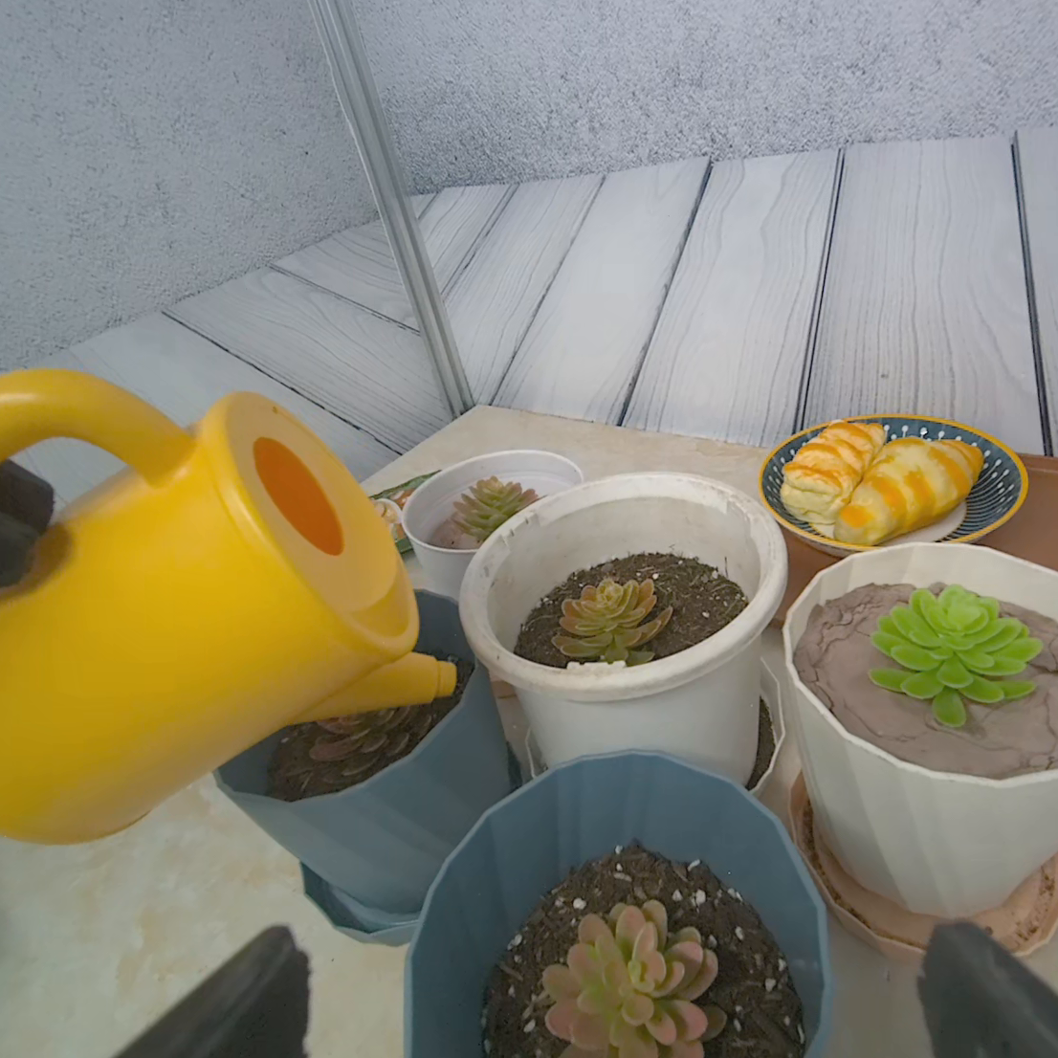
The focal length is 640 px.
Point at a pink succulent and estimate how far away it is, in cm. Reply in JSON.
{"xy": [627, 992], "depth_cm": 21.8}
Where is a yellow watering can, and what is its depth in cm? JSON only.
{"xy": [134, 633], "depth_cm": 17.3}
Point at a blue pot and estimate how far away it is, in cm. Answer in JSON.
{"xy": [373, 810], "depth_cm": 27.7}
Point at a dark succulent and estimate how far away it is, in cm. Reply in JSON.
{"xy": [354, 738], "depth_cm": 31.6}
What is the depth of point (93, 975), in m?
0.359
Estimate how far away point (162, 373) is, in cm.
65.5
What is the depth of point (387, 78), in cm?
75.5
